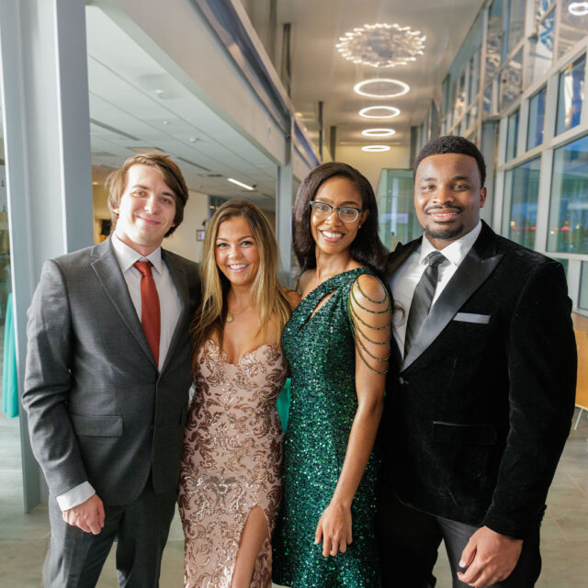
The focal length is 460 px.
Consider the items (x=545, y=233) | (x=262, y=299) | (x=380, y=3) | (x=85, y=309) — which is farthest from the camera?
(x=380, y=3)

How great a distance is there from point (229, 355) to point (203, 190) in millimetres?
17268

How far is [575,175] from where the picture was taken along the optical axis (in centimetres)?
509

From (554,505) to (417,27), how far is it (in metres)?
9.18

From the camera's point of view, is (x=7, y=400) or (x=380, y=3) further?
(x=380, y=3)

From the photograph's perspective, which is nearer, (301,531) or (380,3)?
(301,531)

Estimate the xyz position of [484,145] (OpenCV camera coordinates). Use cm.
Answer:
(329, -256, 792)

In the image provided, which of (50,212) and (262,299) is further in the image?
(50,212)

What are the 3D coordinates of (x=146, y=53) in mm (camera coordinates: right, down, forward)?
(-1312, -2138, 4078)

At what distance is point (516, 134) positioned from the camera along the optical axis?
23.0 feet

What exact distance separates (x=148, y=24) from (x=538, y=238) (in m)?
5.27

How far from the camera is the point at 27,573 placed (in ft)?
7.63

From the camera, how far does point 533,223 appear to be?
6.43 meters

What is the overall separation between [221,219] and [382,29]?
929 cm

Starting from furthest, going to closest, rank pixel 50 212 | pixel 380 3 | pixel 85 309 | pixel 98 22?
pixel 380 3 → pixel 98 22 → pixel 50 212 → pixel 85 309

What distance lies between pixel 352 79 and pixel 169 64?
30.8ft

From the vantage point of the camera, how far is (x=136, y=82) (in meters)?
5.02

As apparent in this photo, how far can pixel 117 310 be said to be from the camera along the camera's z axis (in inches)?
56.8

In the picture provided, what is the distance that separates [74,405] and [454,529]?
128 centimetres

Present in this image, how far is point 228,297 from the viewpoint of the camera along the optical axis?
6.10 feet

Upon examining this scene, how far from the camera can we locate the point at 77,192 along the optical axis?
2.38 meters

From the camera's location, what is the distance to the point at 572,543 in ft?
9.13

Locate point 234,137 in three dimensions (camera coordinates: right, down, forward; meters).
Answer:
(-1.03, -2.73, 7.98)
